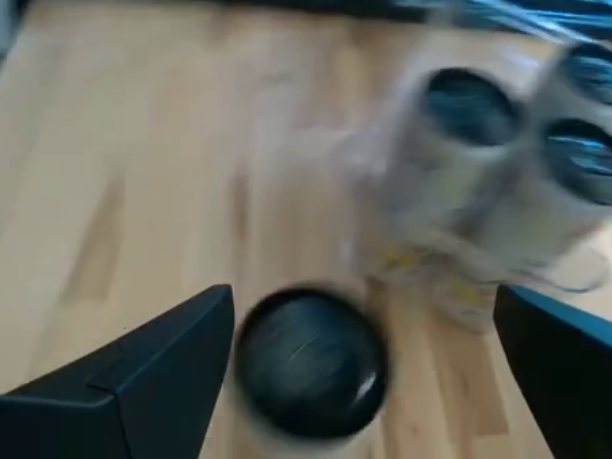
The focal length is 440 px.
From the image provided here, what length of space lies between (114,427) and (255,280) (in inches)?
10.58

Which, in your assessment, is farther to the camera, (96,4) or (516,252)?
(96,4)

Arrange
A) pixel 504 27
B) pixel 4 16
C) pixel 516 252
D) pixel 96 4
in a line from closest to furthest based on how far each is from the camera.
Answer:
pixel 516 252 < pixel 4 16 < pixel 96 4 < pixel 504 27

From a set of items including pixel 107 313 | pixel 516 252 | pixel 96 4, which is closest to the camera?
pixel 516 252

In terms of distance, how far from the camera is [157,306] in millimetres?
310

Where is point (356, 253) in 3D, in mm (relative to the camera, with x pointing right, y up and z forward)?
(41, -19, 349)

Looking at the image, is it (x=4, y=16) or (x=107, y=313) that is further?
(x=4, y=16)

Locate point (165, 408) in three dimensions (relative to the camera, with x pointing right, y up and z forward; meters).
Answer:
(-0.023, -0.029, 0.073)

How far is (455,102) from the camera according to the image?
0.709 feet

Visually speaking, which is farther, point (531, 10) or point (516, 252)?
point (531, 10)

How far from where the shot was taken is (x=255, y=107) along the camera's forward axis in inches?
16.53

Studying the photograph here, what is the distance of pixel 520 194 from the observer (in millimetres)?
214

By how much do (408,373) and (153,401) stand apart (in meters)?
0.263

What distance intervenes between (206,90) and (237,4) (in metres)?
0.143

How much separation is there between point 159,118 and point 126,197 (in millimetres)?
88

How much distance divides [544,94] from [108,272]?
1.027 ft

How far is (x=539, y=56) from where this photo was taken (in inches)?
20.29

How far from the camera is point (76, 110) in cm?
39.5

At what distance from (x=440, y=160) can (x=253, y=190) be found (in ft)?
0.623

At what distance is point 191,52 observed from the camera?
0.451 m

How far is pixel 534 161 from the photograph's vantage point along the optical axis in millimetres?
204

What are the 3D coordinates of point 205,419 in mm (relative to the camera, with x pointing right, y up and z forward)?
(-20, -39, 90)

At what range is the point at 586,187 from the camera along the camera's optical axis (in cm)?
19.8
